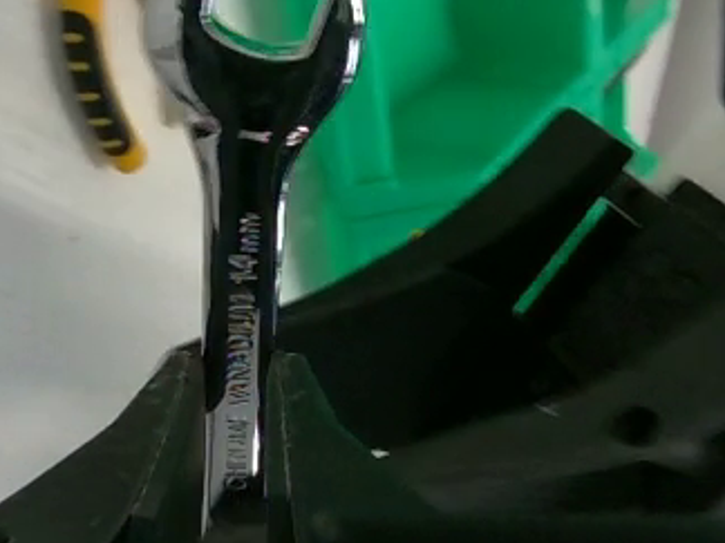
Under 30 centimeters from the camera, the small metal wrench @ (256, 220)? yes
Please report the distance between the lens and the point at (484, 36). 49.3 centimeters.
how far away is the point at (471, 25) from the camera in this shot Depth: 49.3 centimeters.
How far is the point at (437, 454) from where the picture was taken? 16.1 centimeters.
is the point at (57, 132) behind the point at (645, 115) depth-wise no
between the point at (482, 10) and the point at (719, 334) which is further from camera The point at (482, 10) lies farther out.
